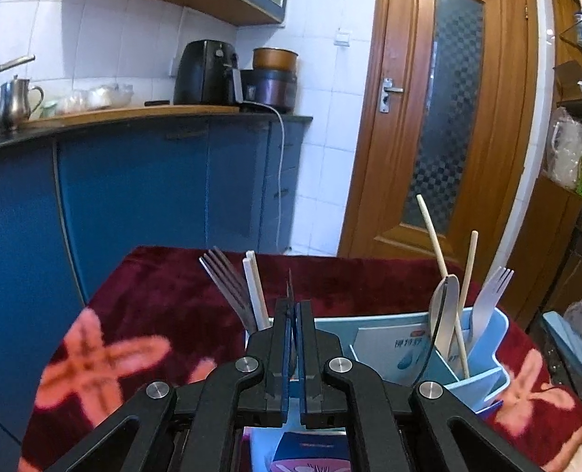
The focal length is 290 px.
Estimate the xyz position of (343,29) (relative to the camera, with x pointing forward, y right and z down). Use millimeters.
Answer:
(1167, 261, -1051)

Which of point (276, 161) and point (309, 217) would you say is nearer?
point (276, 161)

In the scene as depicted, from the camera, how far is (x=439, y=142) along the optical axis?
1.212 metres

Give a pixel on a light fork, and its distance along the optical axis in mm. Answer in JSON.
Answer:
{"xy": [491, 301], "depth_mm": 179}

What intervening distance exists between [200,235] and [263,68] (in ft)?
2.823

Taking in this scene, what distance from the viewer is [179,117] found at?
64.9 cm

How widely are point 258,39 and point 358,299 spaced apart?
1.566m

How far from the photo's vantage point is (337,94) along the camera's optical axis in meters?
1.318

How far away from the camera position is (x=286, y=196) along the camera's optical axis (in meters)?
1.480

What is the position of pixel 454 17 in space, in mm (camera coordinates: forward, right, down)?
(924, 792, -1068)

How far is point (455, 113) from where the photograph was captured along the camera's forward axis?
112.5 cm

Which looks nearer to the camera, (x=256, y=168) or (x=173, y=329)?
(x=173, y=329)

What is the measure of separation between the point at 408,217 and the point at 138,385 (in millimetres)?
1430

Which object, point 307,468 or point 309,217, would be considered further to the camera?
point 309,217

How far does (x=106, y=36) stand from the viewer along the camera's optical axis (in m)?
0.712

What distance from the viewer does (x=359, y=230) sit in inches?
60.20

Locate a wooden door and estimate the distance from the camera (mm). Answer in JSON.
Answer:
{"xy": [438, 101], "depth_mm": 1136}

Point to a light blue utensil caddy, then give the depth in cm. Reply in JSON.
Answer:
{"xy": [496, 335], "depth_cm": 17.7}

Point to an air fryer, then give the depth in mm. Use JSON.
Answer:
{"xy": [205, 73], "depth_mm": 926}

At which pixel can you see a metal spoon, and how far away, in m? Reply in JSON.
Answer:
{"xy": [445, 315], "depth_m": 0.168}

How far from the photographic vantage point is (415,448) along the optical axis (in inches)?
2.16

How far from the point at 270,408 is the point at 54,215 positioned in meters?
0.567
